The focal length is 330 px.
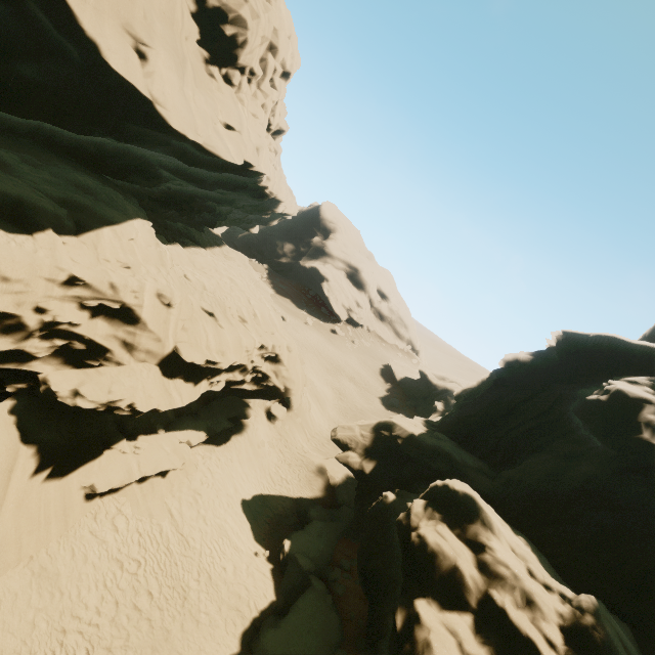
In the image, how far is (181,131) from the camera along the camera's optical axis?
31.7ft

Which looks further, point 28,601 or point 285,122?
point 285,122

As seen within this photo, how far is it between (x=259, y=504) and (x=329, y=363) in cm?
2674

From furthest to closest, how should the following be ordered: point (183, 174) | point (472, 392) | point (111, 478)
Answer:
point (472, 392) > point (183, 174) > point (111, 478)

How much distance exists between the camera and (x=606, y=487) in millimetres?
11836

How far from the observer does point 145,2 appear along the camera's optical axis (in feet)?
33.5

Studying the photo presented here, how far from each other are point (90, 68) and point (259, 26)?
9658mm

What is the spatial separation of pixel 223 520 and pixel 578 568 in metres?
14.2

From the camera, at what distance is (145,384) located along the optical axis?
40.0ft

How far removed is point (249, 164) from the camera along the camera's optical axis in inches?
549

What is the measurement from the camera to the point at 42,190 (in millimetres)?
12211

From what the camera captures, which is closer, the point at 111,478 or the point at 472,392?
the point at 111,478

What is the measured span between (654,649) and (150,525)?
16708 millimetres

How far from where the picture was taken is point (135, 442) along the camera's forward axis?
48.4ft

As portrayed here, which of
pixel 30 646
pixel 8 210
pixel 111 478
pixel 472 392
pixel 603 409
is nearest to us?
pixel 30 646

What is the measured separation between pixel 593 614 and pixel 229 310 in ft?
58.1

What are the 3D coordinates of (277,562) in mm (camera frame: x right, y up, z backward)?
(-2304, -10903, -15203)

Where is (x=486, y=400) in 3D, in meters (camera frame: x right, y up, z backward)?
(10.39, -4.78, -21.38)

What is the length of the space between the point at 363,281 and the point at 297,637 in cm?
6109

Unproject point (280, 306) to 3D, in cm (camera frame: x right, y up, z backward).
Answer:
(-779, 351, -5481)

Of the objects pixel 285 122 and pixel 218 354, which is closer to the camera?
pixel 218 354

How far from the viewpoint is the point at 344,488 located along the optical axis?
72.8 feet

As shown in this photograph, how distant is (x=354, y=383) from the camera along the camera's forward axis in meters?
44.3
